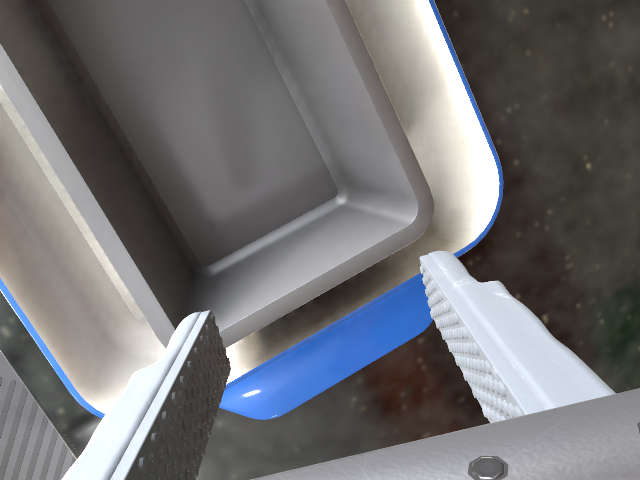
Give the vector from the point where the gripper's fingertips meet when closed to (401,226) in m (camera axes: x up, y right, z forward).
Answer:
(0.032, 0.034, 0.044)

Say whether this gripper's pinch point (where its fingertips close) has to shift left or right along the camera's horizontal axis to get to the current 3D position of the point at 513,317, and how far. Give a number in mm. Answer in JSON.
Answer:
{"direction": "right", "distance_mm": 43}

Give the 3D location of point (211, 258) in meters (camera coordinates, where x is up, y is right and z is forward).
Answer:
(-0.010, -0.057, 0.278)

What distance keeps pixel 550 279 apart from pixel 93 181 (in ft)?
0.891

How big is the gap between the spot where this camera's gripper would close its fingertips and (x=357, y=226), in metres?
0.075

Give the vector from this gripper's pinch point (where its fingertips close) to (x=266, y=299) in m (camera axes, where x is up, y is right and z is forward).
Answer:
(0.001, -0.024, 0.038)

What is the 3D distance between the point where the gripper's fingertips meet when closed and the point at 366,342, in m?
0.070

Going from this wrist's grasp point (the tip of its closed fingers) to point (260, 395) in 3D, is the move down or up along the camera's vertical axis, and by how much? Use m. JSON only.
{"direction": "down", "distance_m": 0.045}

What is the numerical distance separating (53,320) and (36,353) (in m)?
0.060

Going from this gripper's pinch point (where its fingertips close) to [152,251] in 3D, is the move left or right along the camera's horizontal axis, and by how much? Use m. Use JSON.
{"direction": "left", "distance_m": 0.074}

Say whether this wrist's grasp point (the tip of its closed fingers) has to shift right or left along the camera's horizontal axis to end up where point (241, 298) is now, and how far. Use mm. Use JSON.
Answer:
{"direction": "left", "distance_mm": 36}

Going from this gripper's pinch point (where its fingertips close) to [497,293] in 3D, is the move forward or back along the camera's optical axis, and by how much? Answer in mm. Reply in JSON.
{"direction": "back", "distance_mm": 50}

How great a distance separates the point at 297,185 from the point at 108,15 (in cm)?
12.3

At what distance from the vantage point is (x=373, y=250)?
8.83 inches

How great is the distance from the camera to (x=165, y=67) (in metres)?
0.260

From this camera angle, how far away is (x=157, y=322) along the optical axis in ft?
0.685

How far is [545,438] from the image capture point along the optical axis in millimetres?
65

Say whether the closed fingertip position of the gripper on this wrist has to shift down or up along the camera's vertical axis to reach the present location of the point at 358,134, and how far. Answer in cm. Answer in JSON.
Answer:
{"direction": "up", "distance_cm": 7.5}

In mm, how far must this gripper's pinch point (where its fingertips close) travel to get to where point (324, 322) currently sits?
60

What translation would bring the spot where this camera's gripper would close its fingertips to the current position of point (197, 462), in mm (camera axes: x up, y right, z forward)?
(-32, -33, -47)
